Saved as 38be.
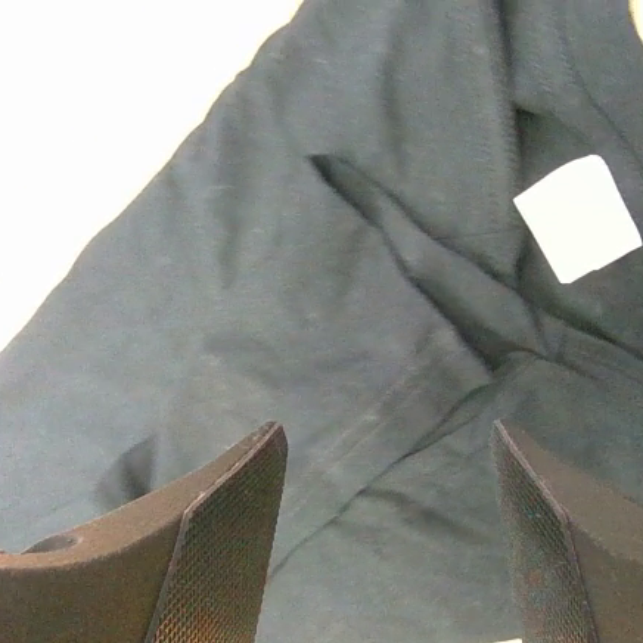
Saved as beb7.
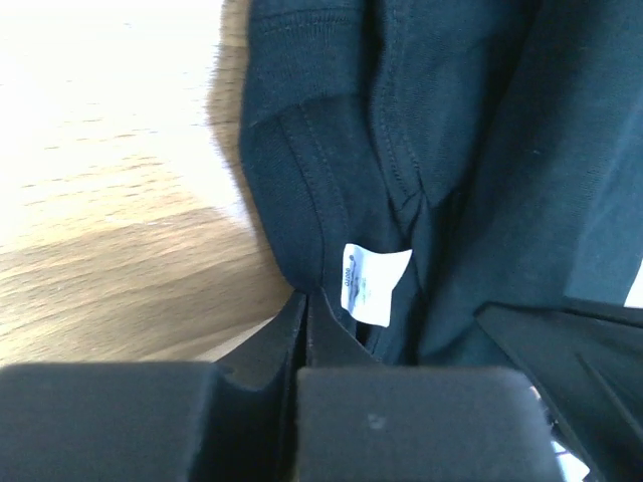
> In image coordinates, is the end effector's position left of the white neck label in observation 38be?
Yes
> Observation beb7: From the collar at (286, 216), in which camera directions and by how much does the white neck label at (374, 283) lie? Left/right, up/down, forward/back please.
Right: 3.2cm, down: 2.4cm and forward: 2.6cm
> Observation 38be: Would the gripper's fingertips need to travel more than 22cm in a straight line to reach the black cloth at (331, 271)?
No
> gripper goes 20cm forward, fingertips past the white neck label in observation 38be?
Yes
